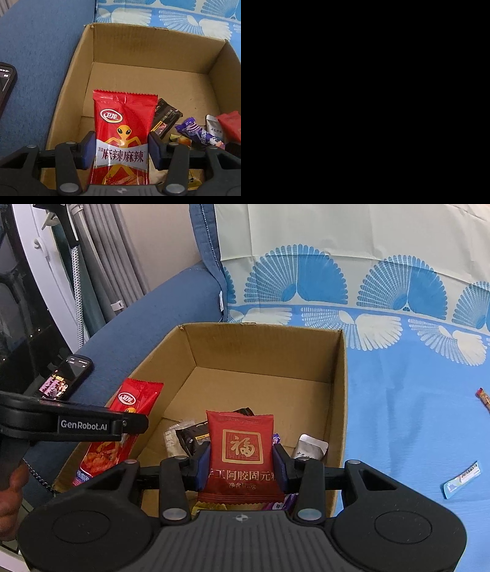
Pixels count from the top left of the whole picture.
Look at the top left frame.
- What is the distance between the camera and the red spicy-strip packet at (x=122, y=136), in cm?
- 15.7 centimetres
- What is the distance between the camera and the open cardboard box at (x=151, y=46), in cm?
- 34.1 centimetres
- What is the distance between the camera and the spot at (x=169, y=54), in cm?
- 35.1 centimetres
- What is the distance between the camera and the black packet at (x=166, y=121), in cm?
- 29.5 centimetres
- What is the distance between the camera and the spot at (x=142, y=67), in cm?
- 38.4 centimetres
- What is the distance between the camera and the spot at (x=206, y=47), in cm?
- 32.3 centimetres
